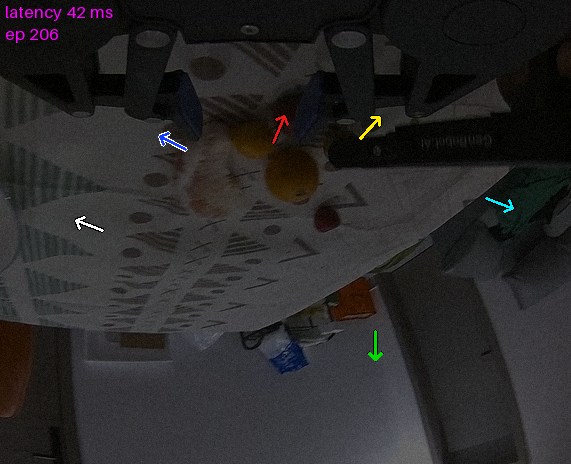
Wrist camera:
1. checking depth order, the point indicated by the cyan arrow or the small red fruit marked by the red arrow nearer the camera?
Going with the small red fruit marked by the red arrow.
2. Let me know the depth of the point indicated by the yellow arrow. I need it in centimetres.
It's 22.8 cm away.
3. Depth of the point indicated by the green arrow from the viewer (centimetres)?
It's about 258.9 cm away.
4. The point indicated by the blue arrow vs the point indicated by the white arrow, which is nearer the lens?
The point indicated by the blue arrow is in front.
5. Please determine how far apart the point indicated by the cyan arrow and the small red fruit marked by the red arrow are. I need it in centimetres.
approx 167.5 cm
